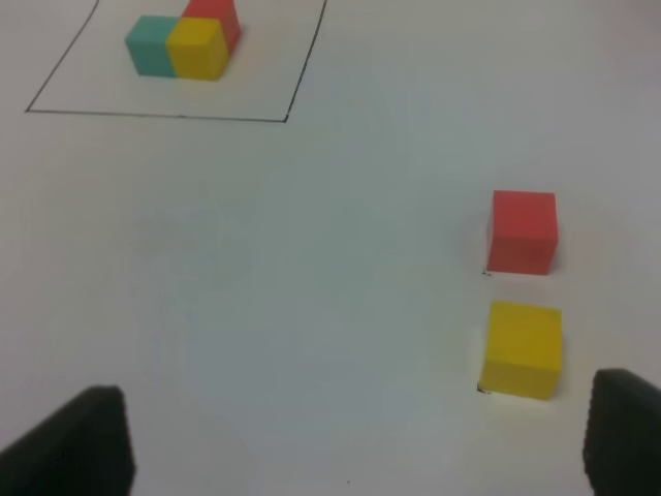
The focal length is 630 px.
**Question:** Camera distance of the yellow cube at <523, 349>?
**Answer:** The depth is 354 millimetres.

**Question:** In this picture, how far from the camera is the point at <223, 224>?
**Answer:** The point at <223, 224> sits about 484 millimetres away.

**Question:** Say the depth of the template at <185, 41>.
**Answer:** Close to 571 millimetres.

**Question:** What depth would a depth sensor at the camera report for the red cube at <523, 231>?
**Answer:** It's 405 millimetres away.

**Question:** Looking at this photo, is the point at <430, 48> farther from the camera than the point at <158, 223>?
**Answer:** Yes

